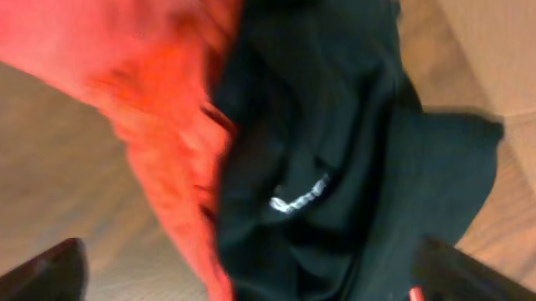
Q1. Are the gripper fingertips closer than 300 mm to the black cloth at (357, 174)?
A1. yes

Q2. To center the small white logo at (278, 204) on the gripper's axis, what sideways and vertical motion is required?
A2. 17 mm right and 47 mm down

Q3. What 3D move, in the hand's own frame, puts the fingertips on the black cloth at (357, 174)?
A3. 62 mm right, 35 mm down and 106 mm forward

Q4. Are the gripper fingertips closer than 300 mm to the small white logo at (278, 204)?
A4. yes

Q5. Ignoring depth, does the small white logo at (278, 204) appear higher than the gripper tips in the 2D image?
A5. yes

